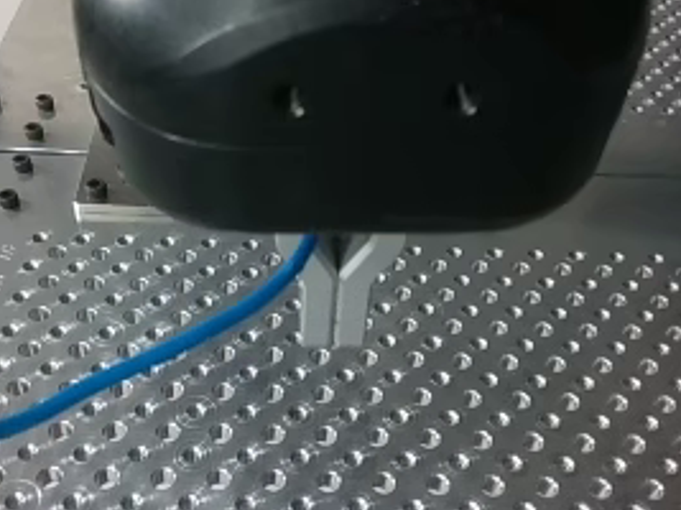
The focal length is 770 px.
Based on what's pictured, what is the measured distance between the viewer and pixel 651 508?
28.8 cm

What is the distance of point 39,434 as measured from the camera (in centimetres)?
27.8

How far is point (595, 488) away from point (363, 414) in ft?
0.290

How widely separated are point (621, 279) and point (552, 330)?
55 mm

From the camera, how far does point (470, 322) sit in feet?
1.143

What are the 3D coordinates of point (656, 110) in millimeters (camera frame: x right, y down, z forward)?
(195, -89, 506)

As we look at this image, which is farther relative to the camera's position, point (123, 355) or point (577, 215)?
point (577, 215)

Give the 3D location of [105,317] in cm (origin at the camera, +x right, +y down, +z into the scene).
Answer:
(-10.1, 2.7, 32.5)

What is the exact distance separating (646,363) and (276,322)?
15.9 cm

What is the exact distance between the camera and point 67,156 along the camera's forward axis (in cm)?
40.7

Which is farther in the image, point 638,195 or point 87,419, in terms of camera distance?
point 638,195

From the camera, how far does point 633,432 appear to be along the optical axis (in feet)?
1.030

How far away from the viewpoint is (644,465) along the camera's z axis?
0.302 meters

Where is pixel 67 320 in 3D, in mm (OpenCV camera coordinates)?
(-116, 28, 322)

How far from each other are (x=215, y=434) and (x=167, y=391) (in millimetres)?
28

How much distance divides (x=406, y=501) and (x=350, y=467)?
0.92 inches

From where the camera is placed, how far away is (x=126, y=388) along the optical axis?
0.982 feet

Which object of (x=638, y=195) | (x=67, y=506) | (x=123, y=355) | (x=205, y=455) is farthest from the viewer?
(x=638, y=195)

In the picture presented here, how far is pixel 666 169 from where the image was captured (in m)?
0.458

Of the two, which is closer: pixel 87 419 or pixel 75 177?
pixel 87 419

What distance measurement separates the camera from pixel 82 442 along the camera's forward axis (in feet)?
0.912

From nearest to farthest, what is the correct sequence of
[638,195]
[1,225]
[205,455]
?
[205,455] < [1,225] < [638,195]

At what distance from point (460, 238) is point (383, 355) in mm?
91
